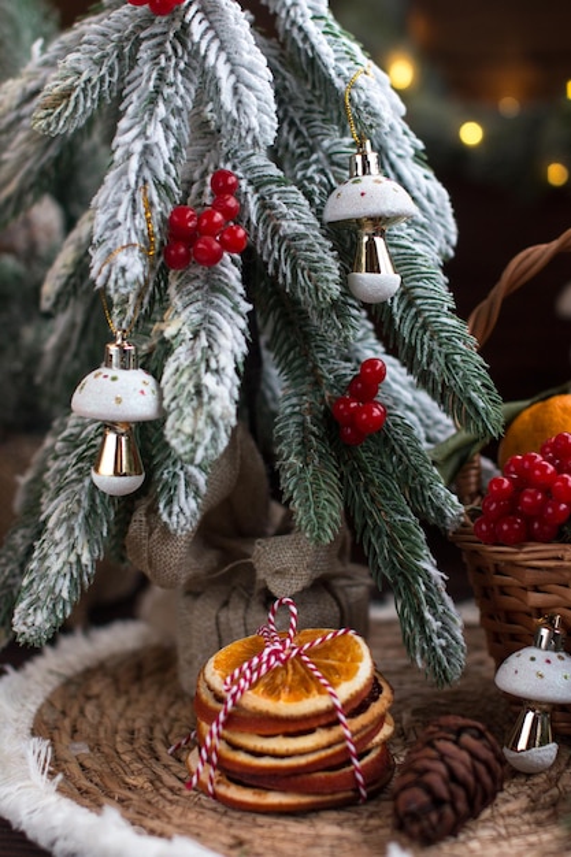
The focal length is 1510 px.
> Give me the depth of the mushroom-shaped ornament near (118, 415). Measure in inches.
The mushroom-shaped ornament near (118, 415) sits about 21.4 in away.
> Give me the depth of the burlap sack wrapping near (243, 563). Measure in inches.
The burlap sack wrapping near (243, 563) sits about 26.0 in away.
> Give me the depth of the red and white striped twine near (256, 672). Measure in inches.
The red and white striped twine near (256, 672) sits about 21.9 in away.
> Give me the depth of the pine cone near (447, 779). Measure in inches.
The pine cone near (447, 779) sits about 20.7 in away.
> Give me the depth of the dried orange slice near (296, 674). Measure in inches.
The dried orange slice near (296, 674) sits about 22.2 in away.
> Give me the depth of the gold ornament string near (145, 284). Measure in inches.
The gold ornament string near (145, 284) sits about 22.7 in away.
